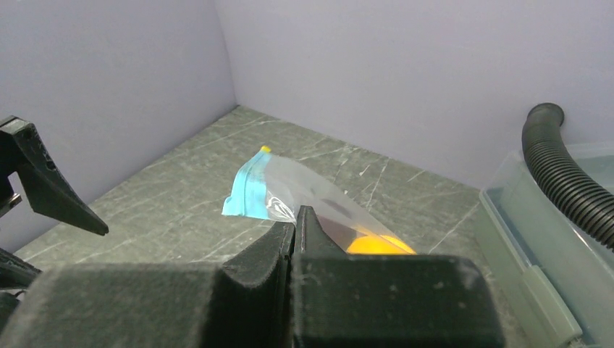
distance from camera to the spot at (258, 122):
96 centimetres
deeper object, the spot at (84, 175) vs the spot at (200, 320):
the spot at (84, 175)
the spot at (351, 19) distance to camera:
67 centimetres
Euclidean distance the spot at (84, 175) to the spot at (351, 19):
71 centimetres
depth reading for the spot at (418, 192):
71 centimetres
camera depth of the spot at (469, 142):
67 centimetres
